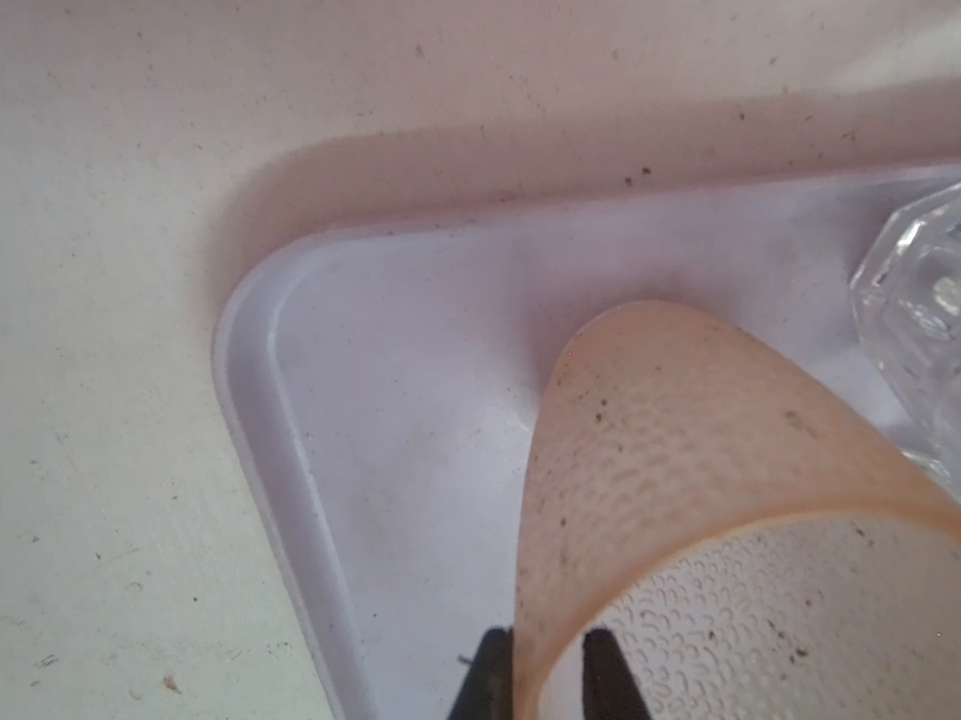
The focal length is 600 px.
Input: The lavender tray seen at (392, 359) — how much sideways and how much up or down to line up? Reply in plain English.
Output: You'd go 35 mm to the left and 18 mm up.
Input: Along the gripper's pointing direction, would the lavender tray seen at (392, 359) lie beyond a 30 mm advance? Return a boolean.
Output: True
